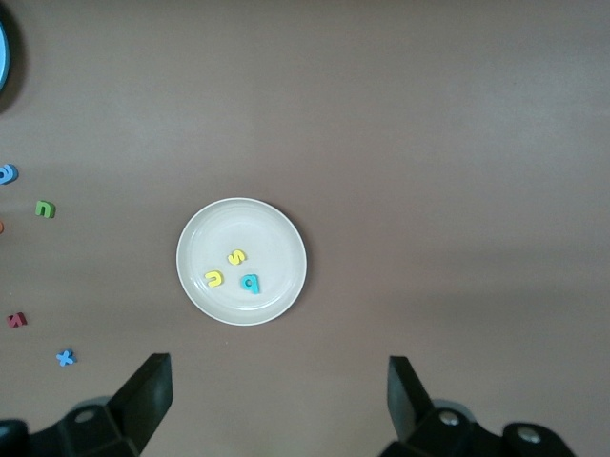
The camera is 55.9cm above the tabletop.
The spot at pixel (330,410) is 0.0cm above the tabletop.
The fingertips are 40.6cm off the tabletop.
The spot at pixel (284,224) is 1.6cm above the tabletop.
